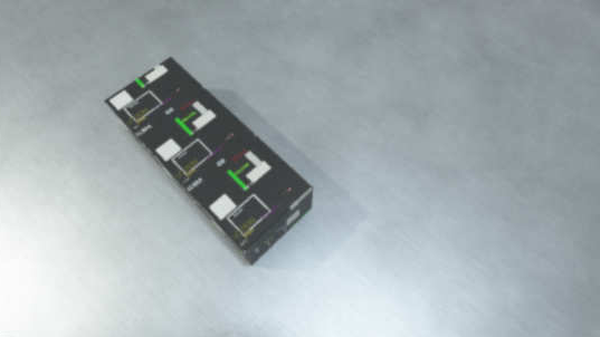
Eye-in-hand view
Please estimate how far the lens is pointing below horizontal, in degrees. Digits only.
65
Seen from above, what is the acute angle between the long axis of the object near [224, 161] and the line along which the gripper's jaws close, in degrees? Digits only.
45
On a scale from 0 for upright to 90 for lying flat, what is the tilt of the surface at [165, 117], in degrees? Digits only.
90
